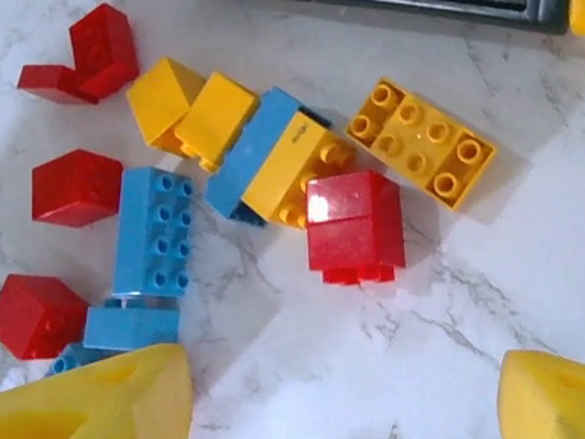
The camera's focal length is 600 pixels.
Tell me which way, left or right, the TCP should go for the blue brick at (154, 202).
left
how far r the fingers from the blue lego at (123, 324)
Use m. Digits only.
0.221
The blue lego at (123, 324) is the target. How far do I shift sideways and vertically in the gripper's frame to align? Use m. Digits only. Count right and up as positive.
-0.106, -0.122
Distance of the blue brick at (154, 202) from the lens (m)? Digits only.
0.299
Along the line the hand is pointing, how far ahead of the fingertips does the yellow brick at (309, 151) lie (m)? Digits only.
0.167
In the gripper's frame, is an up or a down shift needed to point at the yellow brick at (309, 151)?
down
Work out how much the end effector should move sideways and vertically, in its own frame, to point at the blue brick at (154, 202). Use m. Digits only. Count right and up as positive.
-0.096, -0.078
